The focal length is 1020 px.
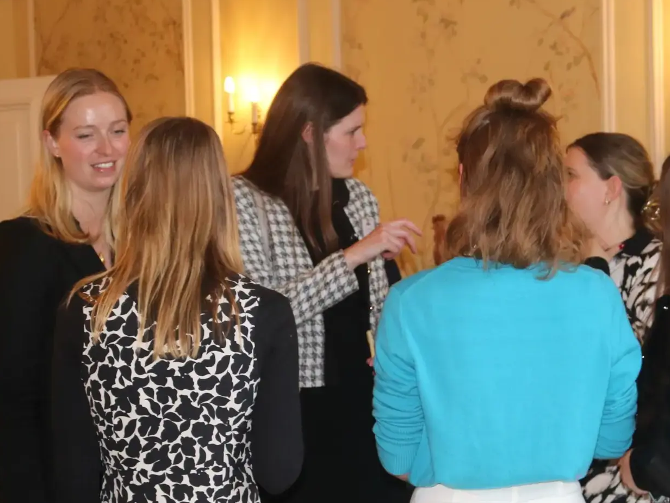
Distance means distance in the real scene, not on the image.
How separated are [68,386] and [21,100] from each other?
524 centimetres

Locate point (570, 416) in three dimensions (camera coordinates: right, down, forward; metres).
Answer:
(0.41, 0.29, 1.78)

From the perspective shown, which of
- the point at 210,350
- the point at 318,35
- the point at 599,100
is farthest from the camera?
the point at 318,35

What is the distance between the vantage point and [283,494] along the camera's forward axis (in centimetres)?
266

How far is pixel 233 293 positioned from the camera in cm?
168

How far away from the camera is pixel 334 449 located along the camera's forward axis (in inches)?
105

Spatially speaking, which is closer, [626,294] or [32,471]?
[32,471]

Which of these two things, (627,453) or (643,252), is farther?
(643,252)

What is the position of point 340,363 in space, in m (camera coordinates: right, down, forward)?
(0.01, 0.29, 2.68)

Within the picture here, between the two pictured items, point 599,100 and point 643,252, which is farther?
point 599,100

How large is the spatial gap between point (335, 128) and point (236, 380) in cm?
118

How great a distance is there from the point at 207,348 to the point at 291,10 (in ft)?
14.8

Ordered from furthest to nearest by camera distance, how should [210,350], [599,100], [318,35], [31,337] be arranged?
1. [318,35]
2. [599,100]
3. [31,337]
4. [210,350]

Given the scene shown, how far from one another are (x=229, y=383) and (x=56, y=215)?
0.66 metres

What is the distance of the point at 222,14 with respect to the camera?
6.33 meters

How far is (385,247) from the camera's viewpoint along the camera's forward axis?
100.0 inches

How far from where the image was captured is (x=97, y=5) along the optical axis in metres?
7.13

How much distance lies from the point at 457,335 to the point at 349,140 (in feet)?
3.54

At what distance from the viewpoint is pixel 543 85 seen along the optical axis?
1912 millimetres

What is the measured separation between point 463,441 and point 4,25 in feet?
21.9

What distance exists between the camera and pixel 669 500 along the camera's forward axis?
221 centimetres

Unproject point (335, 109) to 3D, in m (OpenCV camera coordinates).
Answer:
(0.00, -0.37, 2.69)

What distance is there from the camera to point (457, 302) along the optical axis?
175cm
